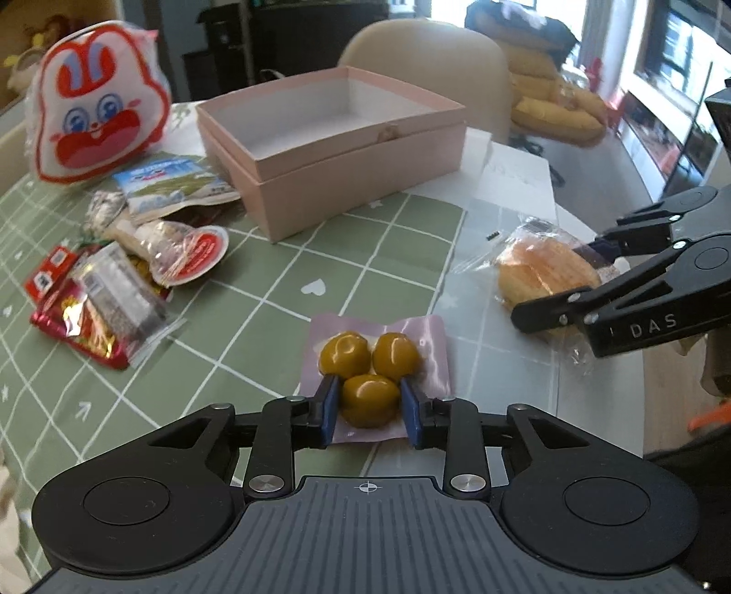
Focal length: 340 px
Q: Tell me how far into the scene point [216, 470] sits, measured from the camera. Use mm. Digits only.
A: 69
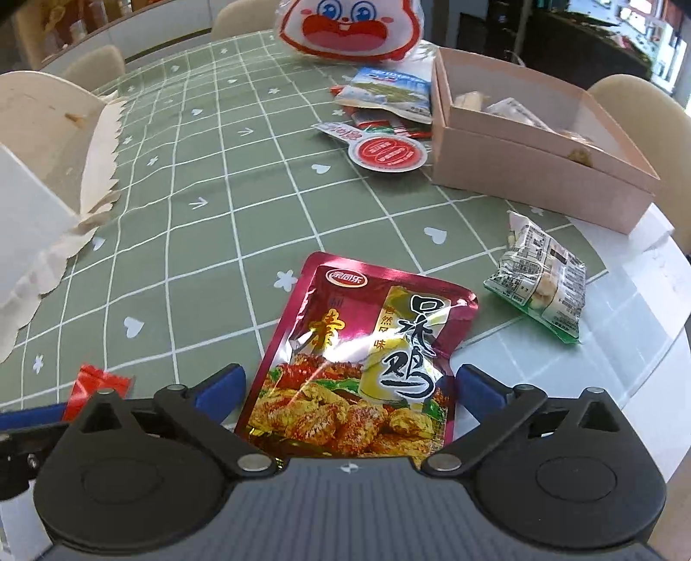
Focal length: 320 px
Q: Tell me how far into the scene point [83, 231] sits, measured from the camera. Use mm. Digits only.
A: 213
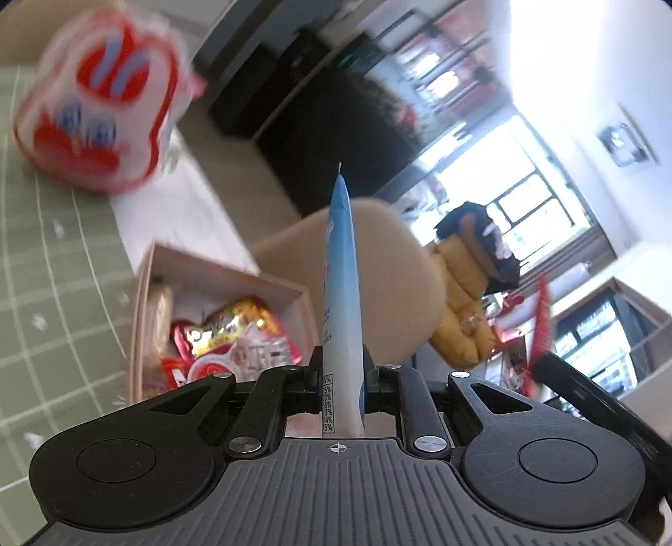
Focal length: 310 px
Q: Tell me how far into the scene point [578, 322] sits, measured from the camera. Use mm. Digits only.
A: 3105
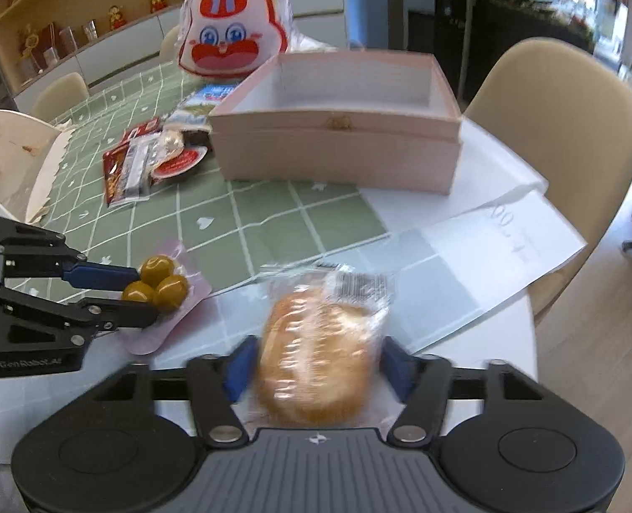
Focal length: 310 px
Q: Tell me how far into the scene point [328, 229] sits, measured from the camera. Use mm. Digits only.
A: 225
